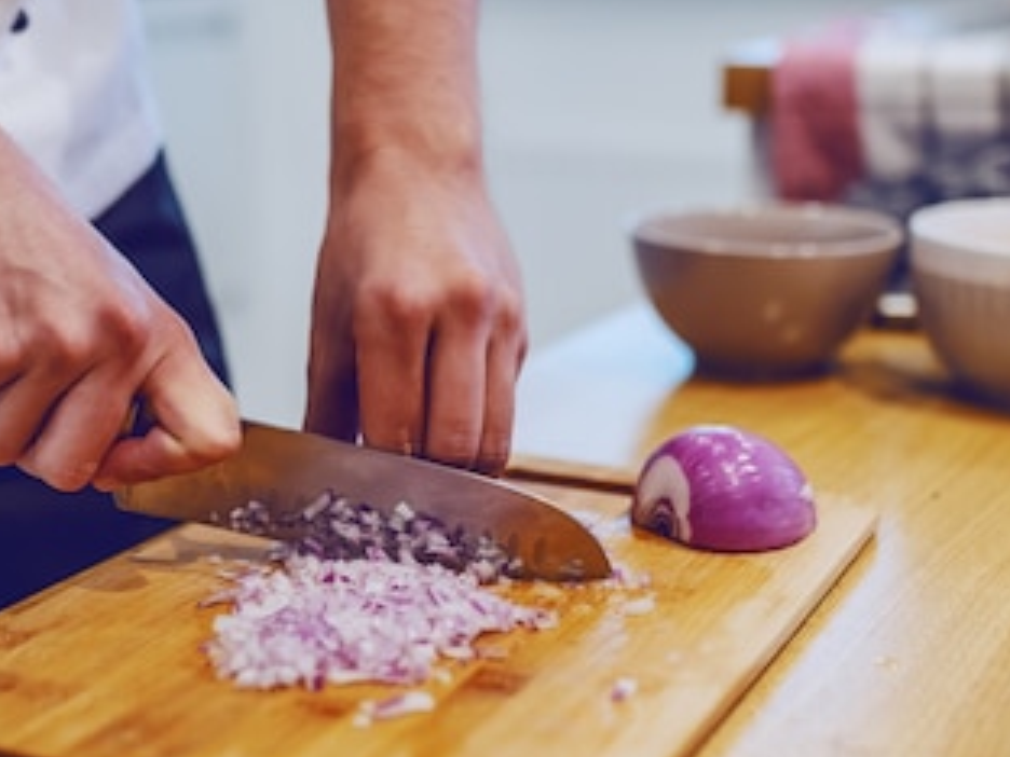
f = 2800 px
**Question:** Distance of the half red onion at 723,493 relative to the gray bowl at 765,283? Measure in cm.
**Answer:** 28.3 cm

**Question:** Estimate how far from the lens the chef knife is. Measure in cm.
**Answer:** 113.6 cm

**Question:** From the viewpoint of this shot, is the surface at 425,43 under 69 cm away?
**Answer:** no

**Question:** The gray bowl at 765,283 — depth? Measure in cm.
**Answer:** 138.2 cm

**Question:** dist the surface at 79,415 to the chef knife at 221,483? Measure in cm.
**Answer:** 9.3 cm

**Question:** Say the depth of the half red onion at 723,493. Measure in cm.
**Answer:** 112.2 cm

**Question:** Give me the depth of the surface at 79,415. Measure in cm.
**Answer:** 106.2 cm

